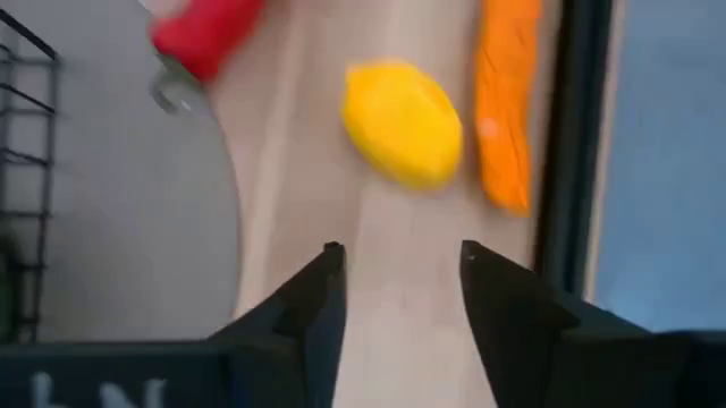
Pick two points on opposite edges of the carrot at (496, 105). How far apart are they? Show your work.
Actual size: about 2.7 cm
Endpoints: (473, 104), (528, 108)
Size in the image = sqrt((528 - 473)^2 + (108 - 104)^2) = 55 px
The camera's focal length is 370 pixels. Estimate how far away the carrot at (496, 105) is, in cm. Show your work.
Distance from the camera = focal length * actual size / size in the image = 370 * 2.7 / 55 = 18.2 cm
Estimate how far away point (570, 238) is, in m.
0.192
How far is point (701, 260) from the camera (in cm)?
20.6
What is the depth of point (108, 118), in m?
0.200
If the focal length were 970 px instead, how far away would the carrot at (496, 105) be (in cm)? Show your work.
Distance from the camera = focal length * actual size / size in the image = 970 * 2.7 / 55 = 47.6 cm
